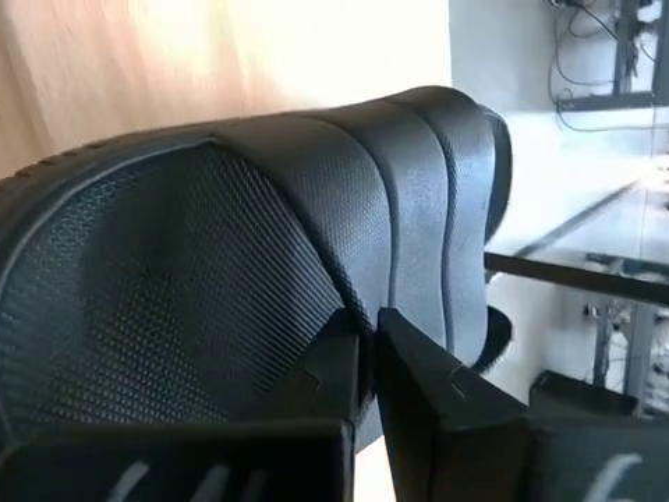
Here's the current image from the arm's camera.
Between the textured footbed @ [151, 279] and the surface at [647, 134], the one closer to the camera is the textured footbed @ [151, 279].
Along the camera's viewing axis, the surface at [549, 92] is 2.55 m out.
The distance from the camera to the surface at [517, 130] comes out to 2.34 m.
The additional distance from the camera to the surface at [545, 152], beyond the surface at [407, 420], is 2.57 m.
